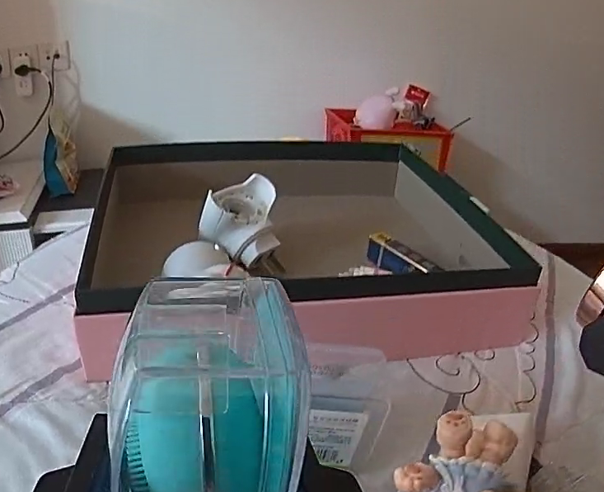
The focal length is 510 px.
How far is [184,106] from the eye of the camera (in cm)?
140.0

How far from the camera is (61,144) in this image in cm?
117.7

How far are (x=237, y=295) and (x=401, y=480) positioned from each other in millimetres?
124

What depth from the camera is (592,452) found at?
0.796 ft

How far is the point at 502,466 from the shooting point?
0.600 feet

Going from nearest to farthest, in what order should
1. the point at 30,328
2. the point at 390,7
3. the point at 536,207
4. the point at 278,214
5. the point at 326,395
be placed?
the point at 326,395
the point at 30,328
the point at 278,214
the point at 390,7
the point at 536,207

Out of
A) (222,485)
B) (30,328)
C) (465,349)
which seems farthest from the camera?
(465,349)

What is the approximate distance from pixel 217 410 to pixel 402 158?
448 mm

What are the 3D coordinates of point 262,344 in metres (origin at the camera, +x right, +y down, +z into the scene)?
(-0.007, 0.018, 0.093)

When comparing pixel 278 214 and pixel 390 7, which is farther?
pixel 390 7

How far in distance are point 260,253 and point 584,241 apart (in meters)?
2.20

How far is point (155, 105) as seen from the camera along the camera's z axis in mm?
1374

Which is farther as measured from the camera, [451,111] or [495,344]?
[451,111]

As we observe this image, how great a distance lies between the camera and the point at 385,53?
148.6 centimetres

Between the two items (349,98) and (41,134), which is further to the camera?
(349,98)

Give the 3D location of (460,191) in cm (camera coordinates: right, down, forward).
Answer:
(13.0, -4.5, 40.0)

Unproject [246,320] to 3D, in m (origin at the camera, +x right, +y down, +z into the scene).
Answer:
(-0.011, 0.015, 0.099)

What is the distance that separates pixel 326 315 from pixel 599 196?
7.212ft

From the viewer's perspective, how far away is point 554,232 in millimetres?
2014

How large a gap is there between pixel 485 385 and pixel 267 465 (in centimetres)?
24.3

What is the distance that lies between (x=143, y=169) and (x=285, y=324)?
380mm

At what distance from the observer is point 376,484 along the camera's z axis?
0.724 ft

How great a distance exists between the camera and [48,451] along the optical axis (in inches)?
8.17
